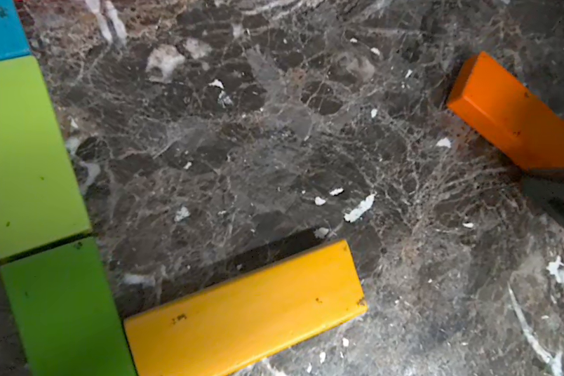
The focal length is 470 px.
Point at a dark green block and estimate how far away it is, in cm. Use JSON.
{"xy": [71, 331], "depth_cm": 15.7}
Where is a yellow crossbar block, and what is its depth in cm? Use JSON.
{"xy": [229, 325], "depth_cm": 17.4}
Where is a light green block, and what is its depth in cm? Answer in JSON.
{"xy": [1, 109], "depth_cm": 15.8}
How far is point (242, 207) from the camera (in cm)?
19.7
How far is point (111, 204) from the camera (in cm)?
18.0
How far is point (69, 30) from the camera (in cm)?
18.3
